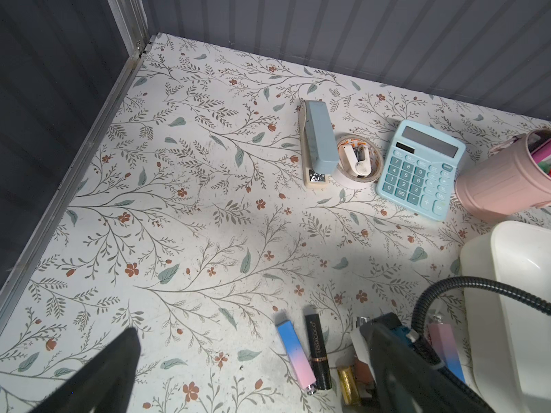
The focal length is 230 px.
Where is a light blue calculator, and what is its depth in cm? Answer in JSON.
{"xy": [423, 155], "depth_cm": 41.0}
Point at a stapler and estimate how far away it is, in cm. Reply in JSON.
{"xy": [320, 158], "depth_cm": 34.0}
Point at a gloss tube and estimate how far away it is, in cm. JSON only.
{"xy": [297, 357], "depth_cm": 28.2}
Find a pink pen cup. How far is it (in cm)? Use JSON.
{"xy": [506, 185], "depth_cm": 34.3}
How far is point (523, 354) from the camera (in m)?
0.32
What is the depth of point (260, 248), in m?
0.35
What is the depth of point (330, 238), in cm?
36.4
